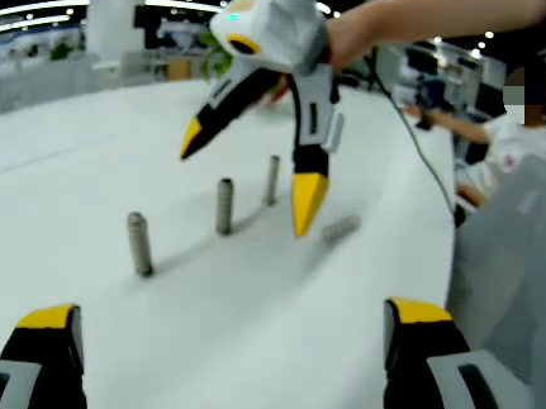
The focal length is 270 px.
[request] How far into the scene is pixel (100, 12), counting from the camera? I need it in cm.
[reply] 293.3 cm
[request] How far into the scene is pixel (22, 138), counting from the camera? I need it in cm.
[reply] 38.6 cm
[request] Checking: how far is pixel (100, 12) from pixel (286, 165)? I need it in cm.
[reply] 490.7 cm
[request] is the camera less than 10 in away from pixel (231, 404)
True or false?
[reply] true
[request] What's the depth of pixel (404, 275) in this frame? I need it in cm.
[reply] 23.9 cm
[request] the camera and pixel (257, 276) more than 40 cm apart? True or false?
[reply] false
